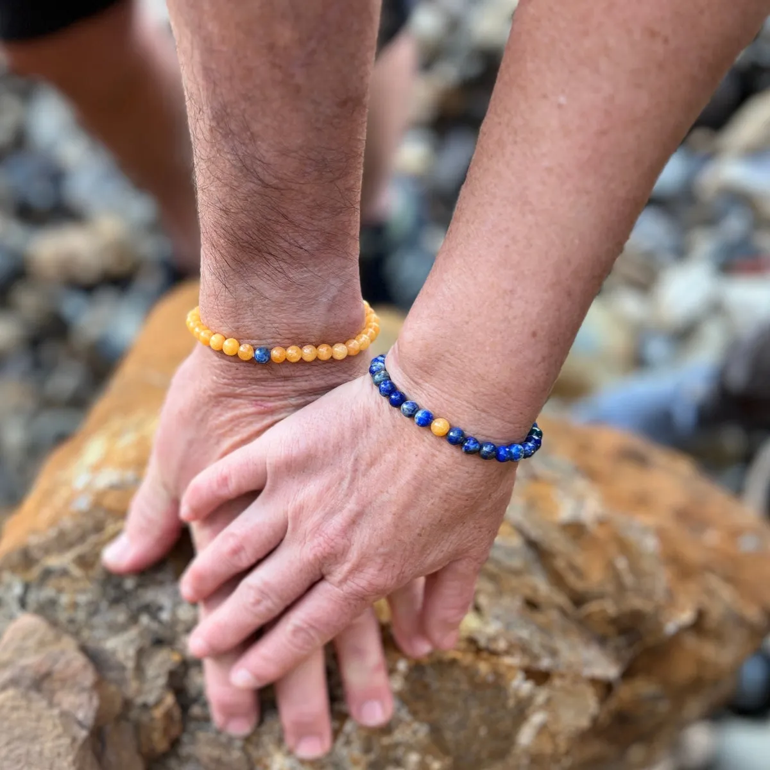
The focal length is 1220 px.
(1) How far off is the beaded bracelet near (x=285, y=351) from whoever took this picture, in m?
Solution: 0.458 m
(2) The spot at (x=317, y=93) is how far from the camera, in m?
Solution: 0.401 m
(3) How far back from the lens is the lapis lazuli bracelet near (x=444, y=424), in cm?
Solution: 42.6 cm
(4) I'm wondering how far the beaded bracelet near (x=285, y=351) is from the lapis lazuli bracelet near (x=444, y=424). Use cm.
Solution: 7.1 cm
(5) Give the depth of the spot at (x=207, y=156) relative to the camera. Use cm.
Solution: 42.1 cm
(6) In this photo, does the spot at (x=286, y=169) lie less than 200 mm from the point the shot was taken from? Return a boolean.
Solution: False
